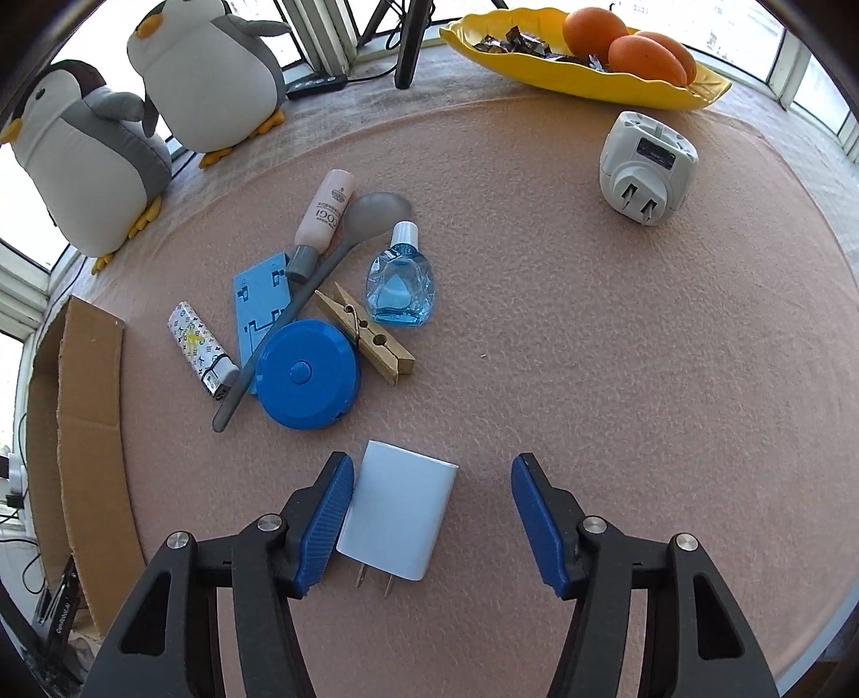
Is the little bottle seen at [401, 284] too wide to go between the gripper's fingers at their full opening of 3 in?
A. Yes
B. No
B
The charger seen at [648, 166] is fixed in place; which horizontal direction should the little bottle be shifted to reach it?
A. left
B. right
B
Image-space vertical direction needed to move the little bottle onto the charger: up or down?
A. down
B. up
B
